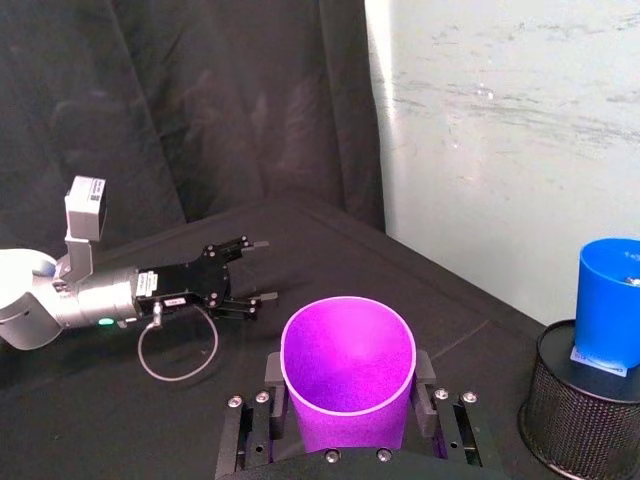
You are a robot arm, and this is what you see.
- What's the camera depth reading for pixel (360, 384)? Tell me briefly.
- Roughly 7.0 inches from the viewpoint.
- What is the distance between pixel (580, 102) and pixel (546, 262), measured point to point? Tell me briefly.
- Best guess: 11.6 inches.
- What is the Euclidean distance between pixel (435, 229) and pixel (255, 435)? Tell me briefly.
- Somewhere around 37.2 inches.
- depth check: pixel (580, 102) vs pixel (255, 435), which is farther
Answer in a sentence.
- Pixel (580, 102) is the more distant one.
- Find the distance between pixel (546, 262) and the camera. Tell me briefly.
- Approximately 29.2 inches.
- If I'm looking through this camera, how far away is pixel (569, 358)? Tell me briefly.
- Around 11.9 inches.
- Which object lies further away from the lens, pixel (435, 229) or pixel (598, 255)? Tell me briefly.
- Farther: pixel (435, 229)
